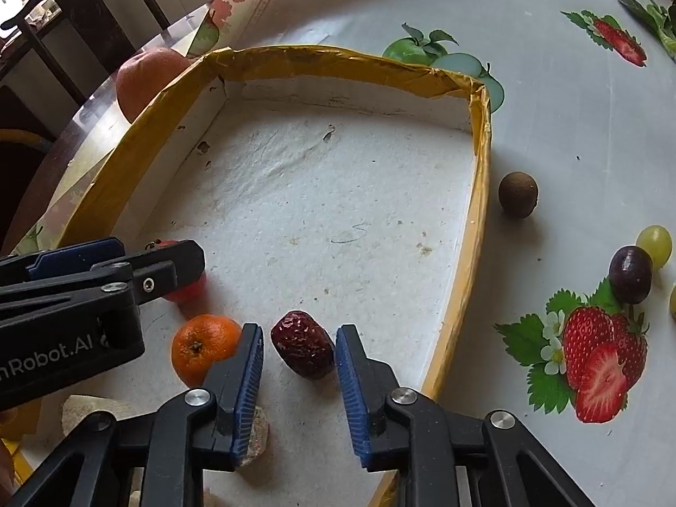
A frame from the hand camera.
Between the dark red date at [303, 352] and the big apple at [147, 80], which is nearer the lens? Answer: The dark red date, I think.
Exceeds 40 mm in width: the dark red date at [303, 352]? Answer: no
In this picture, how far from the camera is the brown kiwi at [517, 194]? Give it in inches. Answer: I'd estimate 5.1 in.
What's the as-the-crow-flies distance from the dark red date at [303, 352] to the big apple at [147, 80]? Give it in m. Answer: Close to 0.221 m.
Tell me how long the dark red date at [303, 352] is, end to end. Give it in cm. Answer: I'd say 3.0 cm.
